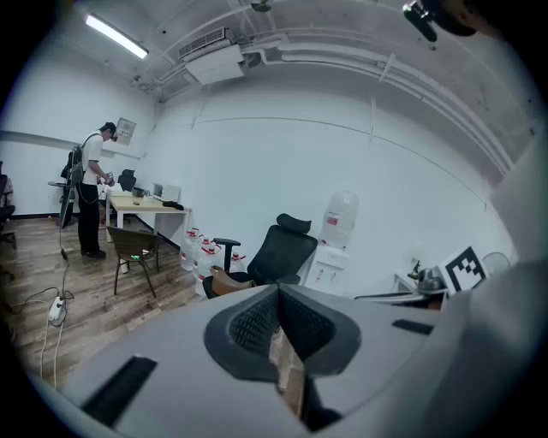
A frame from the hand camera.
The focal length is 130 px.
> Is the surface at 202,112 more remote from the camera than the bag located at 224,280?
yes
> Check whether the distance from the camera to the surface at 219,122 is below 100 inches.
yes
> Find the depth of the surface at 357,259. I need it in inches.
Somewhere near 45.4 inches.
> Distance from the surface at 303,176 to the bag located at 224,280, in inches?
Approximately 45.9 inches.
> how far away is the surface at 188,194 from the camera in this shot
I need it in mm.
Roughly 1674 millimetres.
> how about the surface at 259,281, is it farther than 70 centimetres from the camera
yes
